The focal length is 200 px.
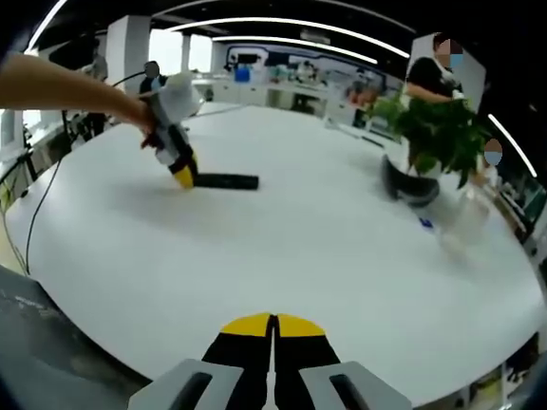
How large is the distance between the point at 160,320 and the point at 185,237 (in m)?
0.125

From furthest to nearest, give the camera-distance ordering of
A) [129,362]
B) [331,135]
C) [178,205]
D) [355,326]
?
[331,135] → [178,205] → [355,326] → [129,362]

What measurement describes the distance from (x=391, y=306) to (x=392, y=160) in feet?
2.086

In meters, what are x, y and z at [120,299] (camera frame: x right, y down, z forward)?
(-0.184, 0.110, 0.169)

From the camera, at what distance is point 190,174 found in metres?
0.337

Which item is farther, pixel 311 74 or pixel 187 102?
pixel 311 74

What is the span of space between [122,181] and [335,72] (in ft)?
17.091

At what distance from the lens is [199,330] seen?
0.168m

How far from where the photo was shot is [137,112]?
234mm

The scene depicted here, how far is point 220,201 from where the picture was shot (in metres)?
0.337

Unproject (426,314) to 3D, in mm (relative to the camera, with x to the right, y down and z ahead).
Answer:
(229, 157, 199)

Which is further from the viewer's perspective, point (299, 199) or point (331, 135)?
point (331, 135)

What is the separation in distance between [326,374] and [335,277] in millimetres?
215

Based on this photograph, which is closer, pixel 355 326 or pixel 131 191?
pixel 355 326

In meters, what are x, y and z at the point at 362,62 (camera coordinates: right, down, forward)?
(2.190, -3.580, 3.697)

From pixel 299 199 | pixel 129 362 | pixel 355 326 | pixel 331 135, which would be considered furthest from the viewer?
pixel 331 135

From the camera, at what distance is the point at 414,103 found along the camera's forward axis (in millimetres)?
391

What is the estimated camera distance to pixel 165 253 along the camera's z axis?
0.774 ft

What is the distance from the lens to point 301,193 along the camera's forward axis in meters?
0.391

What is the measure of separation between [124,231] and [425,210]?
2.188 ft

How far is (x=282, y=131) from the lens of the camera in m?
0.691

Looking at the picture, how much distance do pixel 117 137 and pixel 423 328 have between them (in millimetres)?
991

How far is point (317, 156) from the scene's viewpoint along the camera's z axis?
21.73 inches
